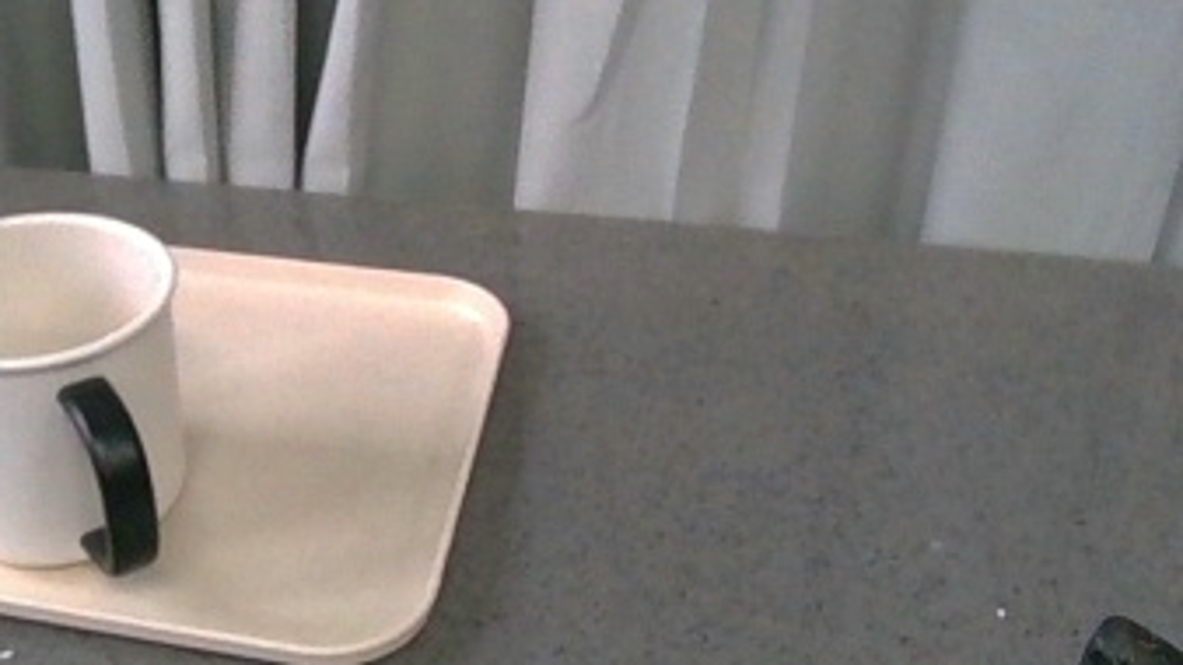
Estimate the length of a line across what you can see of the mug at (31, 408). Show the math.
Actual size ≈ 12.1 cm
Edges: (20, 219), (41, 565)
Apparent size = √((41 − 20)² + (565 − 219)²) = 347 px
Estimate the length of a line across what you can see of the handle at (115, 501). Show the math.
Actual size ≈ 6.0 cm
Edges: (97, 381), (126, 571)
Apparent size = √((126 − 97)² + (571 − 381)²) = 192 px
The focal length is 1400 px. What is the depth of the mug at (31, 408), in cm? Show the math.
Depth = focal length × actual size / apparent size = 1400 × 12.1 / 347 = 48.8 cm
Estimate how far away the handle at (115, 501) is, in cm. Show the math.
Depth = focal length × actual size / apparent size = 1400 × 6.0 / 192 = 43.8 cm
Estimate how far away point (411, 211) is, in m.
0.687
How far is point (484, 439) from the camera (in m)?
0.526
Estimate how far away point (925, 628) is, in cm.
43.8
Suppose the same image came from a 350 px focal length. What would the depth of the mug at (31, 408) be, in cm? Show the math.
Depth = focal length × actual size / apparent size = 350 × 12.1 / 347 = 12.2 cm
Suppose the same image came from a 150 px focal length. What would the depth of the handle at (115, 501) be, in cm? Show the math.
Depth = focal length × actual size / apparent size = 150 × 6.0 / 192 = 4.7 cm
